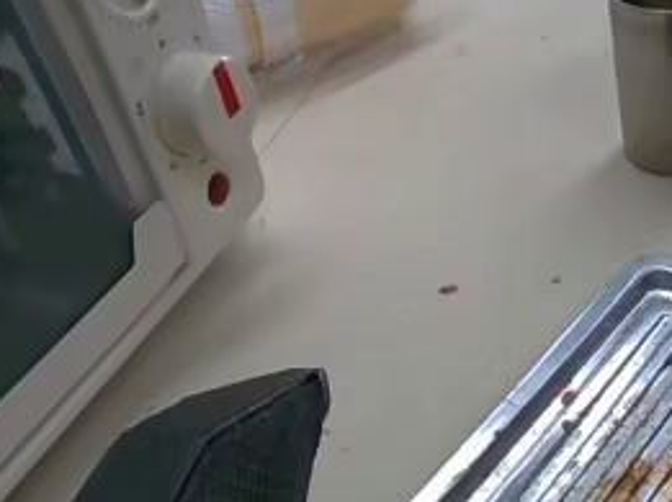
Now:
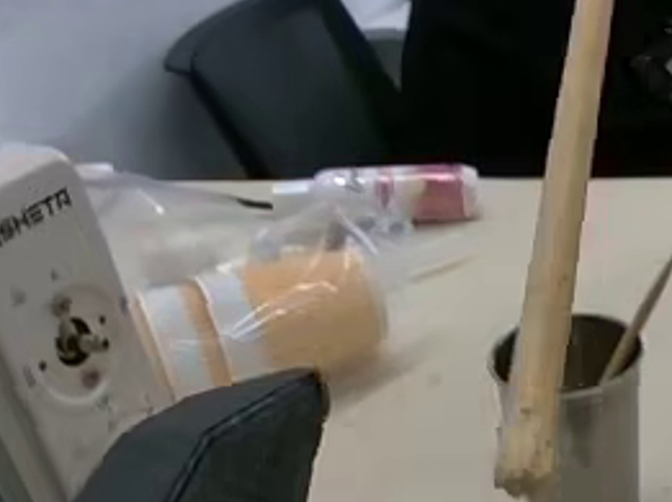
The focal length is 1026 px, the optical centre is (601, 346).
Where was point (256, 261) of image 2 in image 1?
out of view
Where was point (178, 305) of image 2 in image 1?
out of view
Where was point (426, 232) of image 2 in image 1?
out of view
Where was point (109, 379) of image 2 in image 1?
out of view
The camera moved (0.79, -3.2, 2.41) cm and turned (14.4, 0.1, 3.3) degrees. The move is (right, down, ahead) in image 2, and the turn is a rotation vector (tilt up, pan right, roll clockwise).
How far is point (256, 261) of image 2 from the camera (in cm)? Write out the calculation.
In image 1: out of view, so can't triangulate
Depth by eye ≈ 54.0 cm
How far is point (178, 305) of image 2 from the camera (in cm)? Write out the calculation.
In image 1: out of view, so can't triangulate
Depth by eye ≈ 50.0 cm
